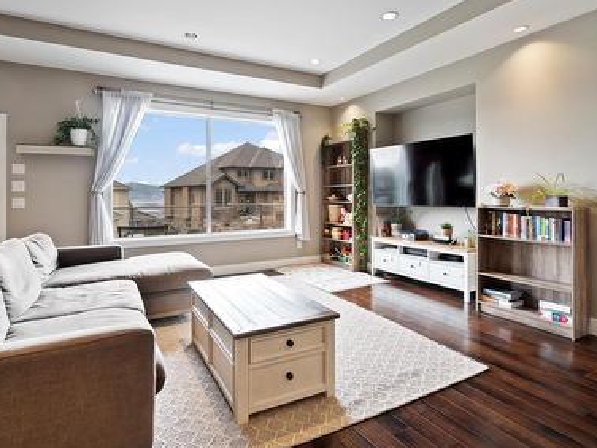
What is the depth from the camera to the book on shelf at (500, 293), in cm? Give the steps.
Opposite edges: (482, 290), (523, 297)
Actual size parallel to the image plane ~ 37.9 cm
Size in the image = sqrt((523 - 482)**2 + (297 - 290)**2) = 42 px
Focal length ~ 340 px
Distance from the camera = focal length * actual size / size in the image = 340 * 37.9 / 42 = 306.8 cm
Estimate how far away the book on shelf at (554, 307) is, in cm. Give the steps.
Opposite edges: (538, 305), (571, 308)
Actual size parallel to the image plane ~ 26.9 cm
Size in the image = sqrt((571 - 538)**2 + (308 - 305)**2) = 33 px
Distance from the camera = focal length * actual size / size in the image = 340 * 26.9 / 33 = 277.2 cm
